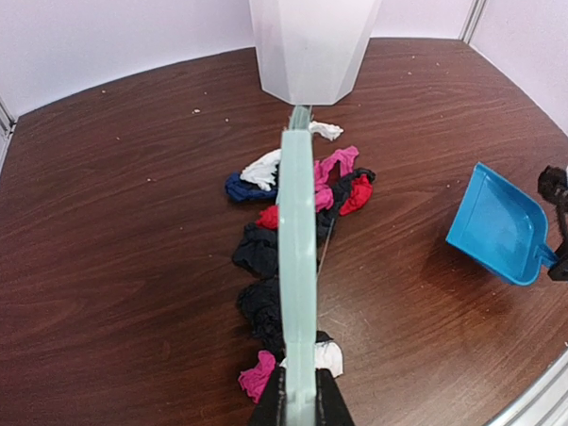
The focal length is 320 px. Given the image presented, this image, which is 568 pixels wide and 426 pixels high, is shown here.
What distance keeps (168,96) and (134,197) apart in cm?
21.0

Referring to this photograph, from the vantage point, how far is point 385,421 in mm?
235

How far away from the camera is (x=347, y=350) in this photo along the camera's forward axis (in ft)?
0.90

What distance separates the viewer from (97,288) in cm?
29.7

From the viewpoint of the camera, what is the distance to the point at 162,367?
25.9 centimetres

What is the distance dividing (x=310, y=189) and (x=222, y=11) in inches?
22.81

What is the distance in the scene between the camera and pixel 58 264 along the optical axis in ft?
1.01

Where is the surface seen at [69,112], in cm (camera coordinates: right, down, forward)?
(-38.8, -18.1, 46.6)

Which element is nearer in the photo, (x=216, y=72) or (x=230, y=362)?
(x=230, y=362)

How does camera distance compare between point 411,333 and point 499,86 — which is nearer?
point 411,333

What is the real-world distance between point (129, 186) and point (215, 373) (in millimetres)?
253

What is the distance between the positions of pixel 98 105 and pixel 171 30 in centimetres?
19.2

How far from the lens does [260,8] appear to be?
1.184ft

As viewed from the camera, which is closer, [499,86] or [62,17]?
[62,17]

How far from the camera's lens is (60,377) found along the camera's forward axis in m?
0.24

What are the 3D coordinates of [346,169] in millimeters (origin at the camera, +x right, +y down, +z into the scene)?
(78, -55, 391)

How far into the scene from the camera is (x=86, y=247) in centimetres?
32.3
